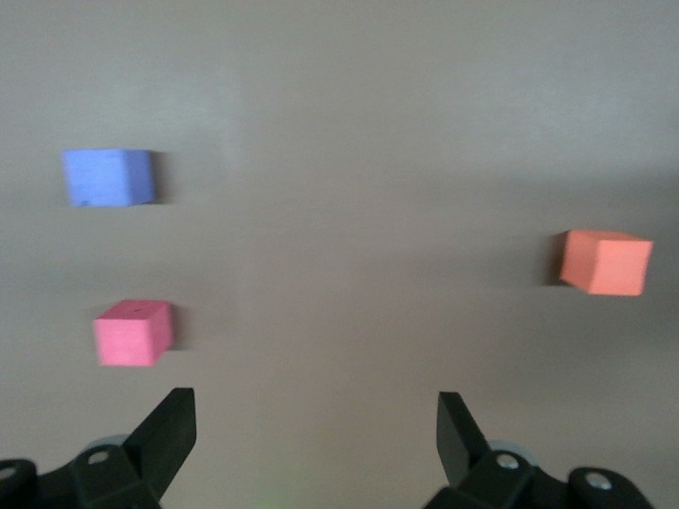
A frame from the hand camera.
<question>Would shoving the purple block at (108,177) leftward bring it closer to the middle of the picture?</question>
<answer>no</answer>
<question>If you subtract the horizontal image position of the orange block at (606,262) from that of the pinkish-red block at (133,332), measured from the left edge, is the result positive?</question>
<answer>no</answer>
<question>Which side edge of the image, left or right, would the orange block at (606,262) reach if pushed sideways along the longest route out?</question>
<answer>left</answer>
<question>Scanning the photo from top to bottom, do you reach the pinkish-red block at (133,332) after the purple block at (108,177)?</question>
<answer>yes</answer>
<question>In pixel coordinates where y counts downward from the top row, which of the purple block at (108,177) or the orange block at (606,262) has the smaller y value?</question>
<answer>the purple block</answer>
